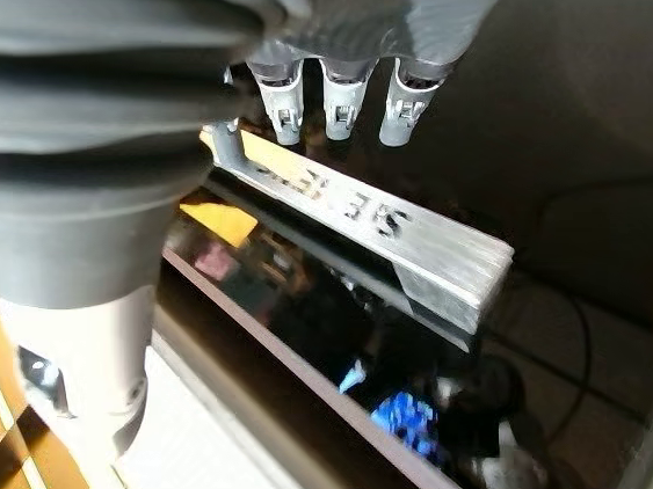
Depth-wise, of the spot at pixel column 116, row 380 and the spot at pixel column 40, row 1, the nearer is the spot at pixel column 40, row 1.
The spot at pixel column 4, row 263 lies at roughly 5.9 cm from the camera.
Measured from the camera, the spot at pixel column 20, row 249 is 5.7 cm away.
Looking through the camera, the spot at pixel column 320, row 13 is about 7.3 cm away.
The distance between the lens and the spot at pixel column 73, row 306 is 6.7 cm.
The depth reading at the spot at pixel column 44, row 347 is 7.0 cm.
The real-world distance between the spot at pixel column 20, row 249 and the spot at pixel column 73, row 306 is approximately 1.5 cm.
